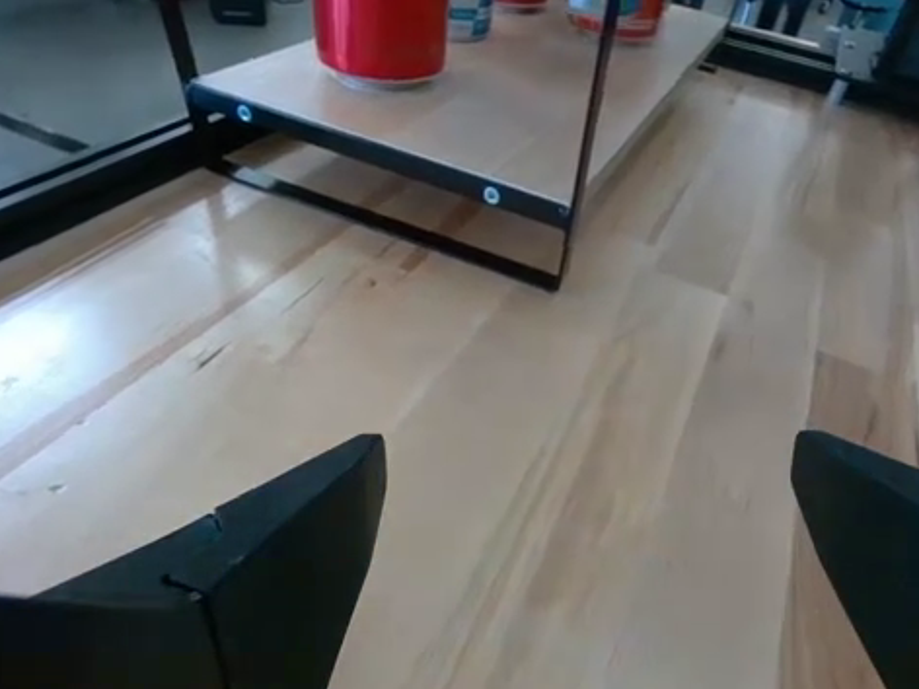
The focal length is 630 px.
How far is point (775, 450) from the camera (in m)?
0.233
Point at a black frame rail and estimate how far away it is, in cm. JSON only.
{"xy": [211, 102], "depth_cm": 29.8}
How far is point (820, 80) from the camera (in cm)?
56.9
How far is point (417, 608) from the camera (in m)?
0.171
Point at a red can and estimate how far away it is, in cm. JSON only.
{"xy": [380, 34], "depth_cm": 29.8}
